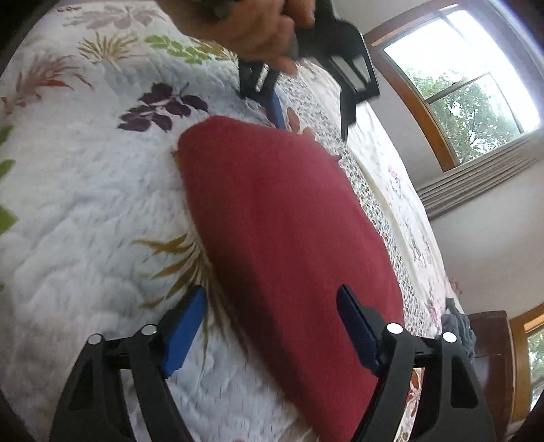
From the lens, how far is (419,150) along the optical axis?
1.346 m

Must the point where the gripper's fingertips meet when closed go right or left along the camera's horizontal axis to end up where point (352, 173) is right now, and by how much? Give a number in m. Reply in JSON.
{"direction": "right", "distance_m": 0.170}

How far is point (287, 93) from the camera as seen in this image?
32.2 cm

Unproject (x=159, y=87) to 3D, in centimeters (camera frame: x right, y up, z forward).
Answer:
(-10.3, 13.2, 13.6)

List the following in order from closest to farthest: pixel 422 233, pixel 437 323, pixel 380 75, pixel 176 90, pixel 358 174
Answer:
1. pixel 176 90
2. pixel 358 174
3. pixel 437 323
4. pixel 422 233
5. pixel 380 75

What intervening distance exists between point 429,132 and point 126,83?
195.2 centimetres

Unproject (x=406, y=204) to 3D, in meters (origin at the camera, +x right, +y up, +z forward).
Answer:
(0.586, 0.123, 0.773)

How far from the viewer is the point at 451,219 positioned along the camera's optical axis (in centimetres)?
129.4

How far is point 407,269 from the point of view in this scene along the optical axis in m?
0.503

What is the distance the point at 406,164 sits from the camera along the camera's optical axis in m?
1.467

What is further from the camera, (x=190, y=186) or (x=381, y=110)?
(x=381, y=110)

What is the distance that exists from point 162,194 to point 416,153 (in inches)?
75.35

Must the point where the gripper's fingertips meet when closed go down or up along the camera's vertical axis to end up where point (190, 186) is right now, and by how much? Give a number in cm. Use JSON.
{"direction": "up", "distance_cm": 6.7}

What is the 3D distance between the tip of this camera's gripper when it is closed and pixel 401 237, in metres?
0.537

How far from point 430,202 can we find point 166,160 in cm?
184.4

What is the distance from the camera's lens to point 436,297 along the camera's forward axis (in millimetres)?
689

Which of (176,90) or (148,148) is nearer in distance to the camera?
(148,148)

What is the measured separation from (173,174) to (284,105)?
9.66 inches

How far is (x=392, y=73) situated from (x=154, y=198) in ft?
6.689

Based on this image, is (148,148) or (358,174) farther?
(358,174)

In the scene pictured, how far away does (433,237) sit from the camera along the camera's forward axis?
3.360 ft

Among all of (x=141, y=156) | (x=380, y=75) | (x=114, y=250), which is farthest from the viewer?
(x=380, y=75)

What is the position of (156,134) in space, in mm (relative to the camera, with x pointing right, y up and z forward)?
(-88, 74, 129)

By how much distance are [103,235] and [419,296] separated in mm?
730

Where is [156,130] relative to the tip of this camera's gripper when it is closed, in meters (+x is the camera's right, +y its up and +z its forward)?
(-0.090, 0.115, 0.000)

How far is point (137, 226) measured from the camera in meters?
0.102

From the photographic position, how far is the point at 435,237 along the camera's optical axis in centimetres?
145.0
